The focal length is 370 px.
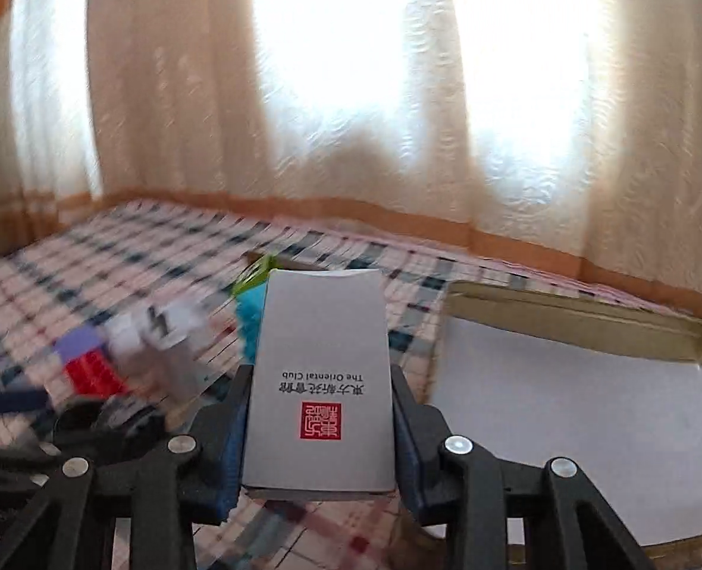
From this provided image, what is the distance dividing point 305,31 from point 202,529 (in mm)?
498

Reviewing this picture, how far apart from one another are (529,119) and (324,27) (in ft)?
0.894

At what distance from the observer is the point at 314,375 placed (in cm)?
10.2

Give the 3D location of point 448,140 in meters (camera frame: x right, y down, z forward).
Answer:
(0.109, -0.157, 0.370)

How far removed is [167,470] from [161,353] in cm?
14.7

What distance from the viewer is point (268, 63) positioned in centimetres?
39.2

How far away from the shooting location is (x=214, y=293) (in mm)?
333

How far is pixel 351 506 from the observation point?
0.159 meters

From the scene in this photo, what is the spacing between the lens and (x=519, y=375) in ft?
0.778

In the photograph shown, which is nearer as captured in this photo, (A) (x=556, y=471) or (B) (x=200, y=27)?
(A) (x=556, y=471)

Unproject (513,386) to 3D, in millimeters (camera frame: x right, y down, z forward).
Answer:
(113, 69, 228)

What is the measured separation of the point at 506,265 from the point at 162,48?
1.991 feet

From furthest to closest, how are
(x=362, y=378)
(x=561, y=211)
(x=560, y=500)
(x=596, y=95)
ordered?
(x=561, y=211) → (x=596, y=95) → (x=362, y=378) → (x=560, y=500)

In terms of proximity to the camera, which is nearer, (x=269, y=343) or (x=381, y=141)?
(x=269, y=343)

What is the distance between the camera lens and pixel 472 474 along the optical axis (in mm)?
69

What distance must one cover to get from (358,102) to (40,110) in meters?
0.789

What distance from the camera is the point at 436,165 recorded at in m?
0.393

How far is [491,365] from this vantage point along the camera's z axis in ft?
0.804

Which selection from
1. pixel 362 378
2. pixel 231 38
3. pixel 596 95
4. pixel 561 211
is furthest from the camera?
pixel 231 38

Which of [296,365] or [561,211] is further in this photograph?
[561,211]

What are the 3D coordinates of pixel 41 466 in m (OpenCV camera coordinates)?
(-0.106, 0.065, 0.081)

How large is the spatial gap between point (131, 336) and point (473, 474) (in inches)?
9.90

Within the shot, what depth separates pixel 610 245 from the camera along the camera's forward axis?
1.138 ft
